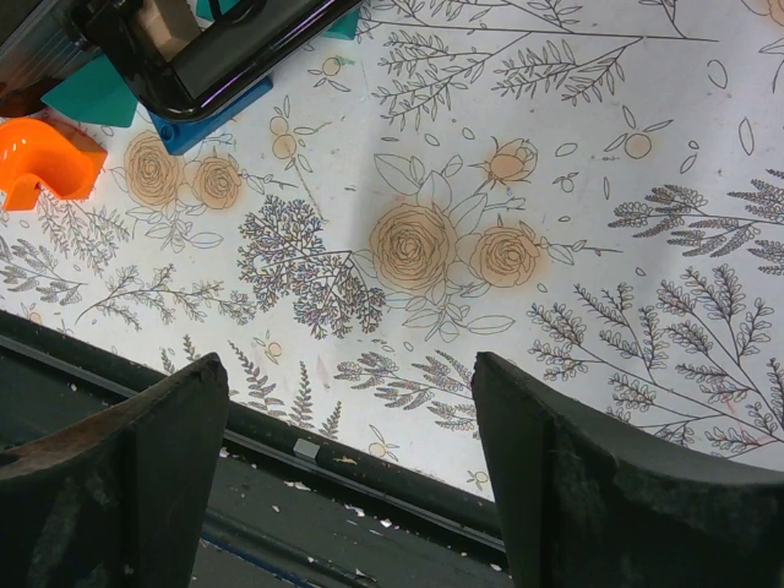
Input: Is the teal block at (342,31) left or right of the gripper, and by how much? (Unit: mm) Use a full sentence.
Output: The side-to-side move that centers the gripper on the teal block at (342,31) is 4 millimeters left.
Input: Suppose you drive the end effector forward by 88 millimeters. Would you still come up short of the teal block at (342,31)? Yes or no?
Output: yes
